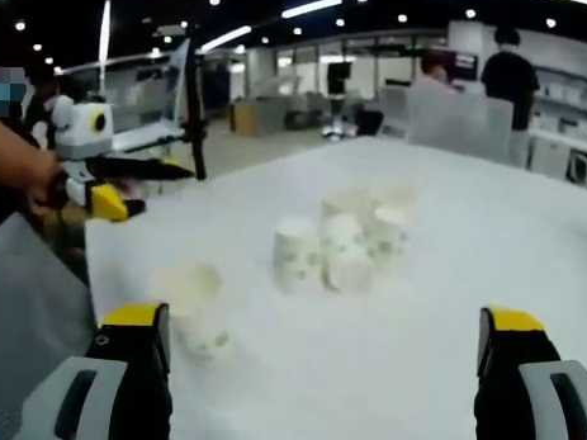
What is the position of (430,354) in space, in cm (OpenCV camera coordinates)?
(13.6, 14.5, 22.8)

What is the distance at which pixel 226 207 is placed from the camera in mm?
579

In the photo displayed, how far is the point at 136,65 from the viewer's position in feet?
14.85

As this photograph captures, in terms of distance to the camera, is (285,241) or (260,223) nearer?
(285,241)

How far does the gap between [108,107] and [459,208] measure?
0.66m

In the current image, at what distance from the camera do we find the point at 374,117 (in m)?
4.02

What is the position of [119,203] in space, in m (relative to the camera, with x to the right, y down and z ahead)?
(-0.153, -0.010, 0.200)

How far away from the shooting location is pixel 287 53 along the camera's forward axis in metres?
5.01

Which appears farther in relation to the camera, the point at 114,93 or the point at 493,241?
the point at 114,93

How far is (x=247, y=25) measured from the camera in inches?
178.25

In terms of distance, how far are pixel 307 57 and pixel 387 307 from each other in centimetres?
588.7

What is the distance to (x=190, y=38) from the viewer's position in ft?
1.76

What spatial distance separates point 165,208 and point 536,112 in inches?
194.71

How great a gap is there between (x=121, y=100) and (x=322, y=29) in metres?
4.65

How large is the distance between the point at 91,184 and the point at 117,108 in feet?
19.94

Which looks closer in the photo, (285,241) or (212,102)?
(285,241)

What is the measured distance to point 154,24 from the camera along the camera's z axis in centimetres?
363.0

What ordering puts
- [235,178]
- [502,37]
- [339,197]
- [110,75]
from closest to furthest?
[339,197] < [235,178] < [502,37] < [110,75]

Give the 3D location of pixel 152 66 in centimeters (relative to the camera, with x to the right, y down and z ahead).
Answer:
(-336.9, -337.8, 483.2)

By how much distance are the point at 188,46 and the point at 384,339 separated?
2.379ft

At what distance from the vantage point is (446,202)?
21.26 inches

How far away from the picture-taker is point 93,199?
0.640 feet

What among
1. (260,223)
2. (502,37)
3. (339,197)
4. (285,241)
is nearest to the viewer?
(285,241)
